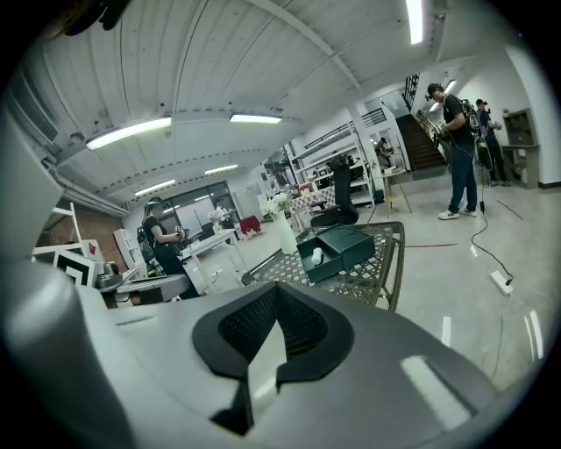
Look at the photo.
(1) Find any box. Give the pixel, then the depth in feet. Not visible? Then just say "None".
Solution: (337, 250), 1.5 ft
